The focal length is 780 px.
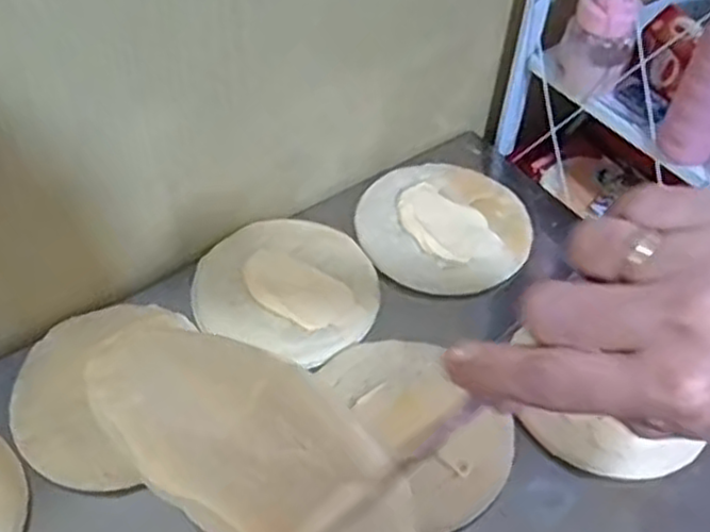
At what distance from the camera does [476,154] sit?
1.038m

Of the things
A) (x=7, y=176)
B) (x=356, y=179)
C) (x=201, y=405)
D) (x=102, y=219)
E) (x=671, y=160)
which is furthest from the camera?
(x=356, y=179)

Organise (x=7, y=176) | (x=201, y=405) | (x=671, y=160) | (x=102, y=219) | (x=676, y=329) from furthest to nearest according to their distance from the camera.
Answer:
(x=671, y=160) → (x=102, y=219) → (x=7, y=176) → (x=201, y=405) → (x=676, y=329)

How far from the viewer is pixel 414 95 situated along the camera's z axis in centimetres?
98.0

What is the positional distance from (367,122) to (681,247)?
0.728 m

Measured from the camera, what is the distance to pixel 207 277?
2.756 ft

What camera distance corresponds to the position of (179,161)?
0.785 meters

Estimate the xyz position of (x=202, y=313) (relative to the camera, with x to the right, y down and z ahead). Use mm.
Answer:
(-162, 51, 822)

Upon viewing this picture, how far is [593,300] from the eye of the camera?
0.243 m

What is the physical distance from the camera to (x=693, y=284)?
0.234 metres

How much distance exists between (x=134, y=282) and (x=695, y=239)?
2.268 feet

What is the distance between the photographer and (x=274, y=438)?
0.348m

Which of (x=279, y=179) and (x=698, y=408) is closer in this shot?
(x=698, y=408)

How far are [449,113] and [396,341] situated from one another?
1.179 feet

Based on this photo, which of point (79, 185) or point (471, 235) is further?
point (471, 235)

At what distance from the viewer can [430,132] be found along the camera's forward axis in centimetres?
102.1

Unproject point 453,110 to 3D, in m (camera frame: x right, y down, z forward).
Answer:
(0.129, -0.203, 1.019)

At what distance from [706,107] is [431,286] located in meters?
0.331

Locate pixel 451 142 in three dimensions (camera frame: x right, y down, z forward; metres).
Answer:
(0.128, -0.164, 1.034)

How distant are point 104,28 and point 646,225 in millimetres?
506

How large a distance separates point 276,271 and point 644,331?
64.5 centimetres

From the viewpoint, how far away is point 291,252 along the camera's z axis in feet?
2.850

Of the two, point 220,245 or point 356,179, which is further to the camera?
point 356,179
